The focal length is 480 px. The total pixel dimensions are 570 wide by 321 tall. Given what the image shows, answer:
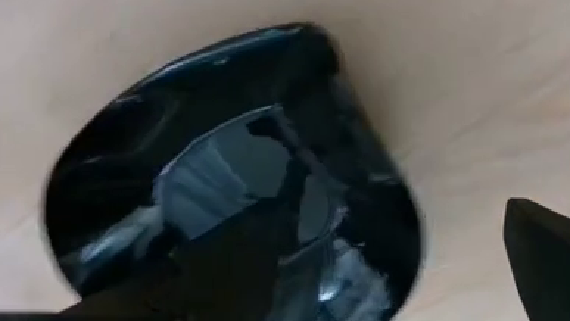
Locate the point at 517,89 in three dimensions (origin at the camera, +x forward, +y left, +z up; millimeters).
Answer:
(118, -61, 19)

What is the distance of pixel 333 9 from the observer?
0.115m

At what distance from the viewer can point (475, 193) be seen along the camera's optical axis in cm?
13.3

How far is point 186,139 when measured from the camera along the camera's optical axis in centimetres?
11.3

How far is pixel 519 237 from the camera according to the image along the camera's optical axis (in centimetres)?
8.4

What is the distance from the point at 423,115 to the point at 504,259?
49 millimetres

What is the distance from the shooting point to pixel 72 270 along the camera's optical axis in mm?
132

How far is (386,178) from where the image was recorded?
11.2cm

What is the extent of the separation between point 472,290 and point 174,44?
4.55 inches

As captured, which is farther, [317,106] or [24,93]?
[24,93]

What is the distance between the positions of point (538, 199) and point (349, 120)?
0.065m

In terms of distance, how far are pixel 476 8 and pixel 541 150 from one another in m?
0.044

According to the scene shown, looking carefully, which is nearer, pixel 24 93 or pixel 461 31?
pixel 461 31

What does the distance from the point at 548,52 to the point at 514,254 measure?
2.28 inches

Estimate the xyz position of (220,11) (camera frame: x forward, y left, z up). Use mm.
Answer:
(120, 16, 37)

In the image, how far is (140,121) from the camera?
0.370ft

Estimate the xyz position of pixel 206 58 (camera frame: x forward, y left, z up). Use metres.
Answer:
(0.106, 0.017, 0.023)

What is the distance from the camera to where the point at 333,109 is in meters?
0.108

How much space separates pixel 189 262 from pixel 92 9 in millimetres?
81

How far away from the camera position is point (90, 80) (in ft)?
0.435

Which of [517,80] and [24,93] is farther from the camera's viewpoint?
[24,93]
